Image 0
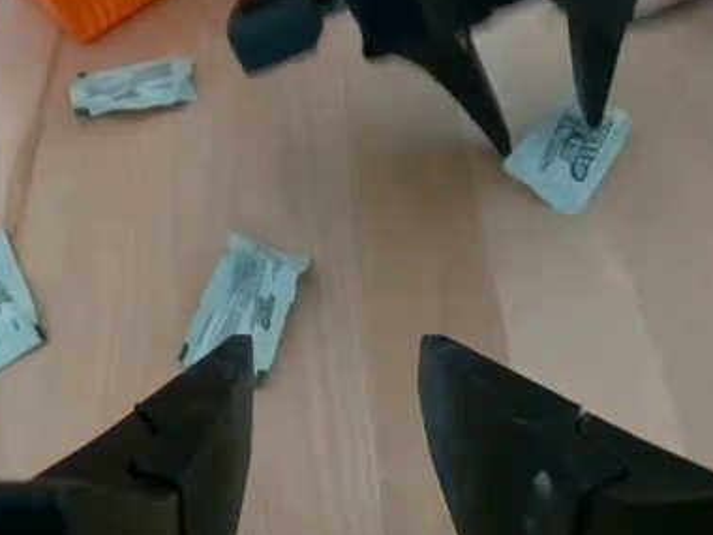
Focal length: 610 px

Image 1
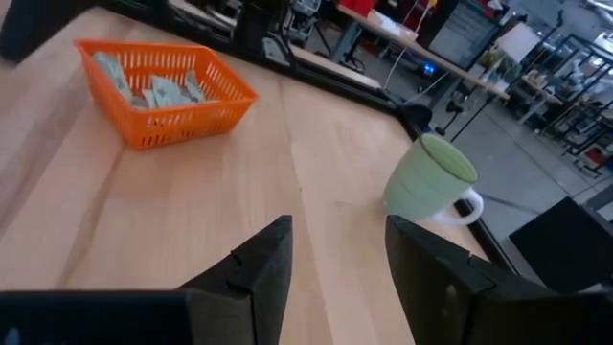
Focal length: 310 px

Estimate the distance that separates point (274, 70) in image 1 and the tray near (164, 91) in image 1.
Approximately 27.8 cm
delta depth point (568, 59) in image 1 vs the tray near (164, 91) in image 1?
Approximately 381.5 cm
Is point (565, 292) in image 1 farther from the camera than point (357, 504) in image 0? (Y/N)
Y
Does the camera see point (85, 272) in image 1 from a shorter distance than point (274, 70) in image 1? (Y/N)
Y
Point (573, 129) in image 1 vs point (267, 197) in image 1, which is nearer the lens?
Point (267, 197) in image 1
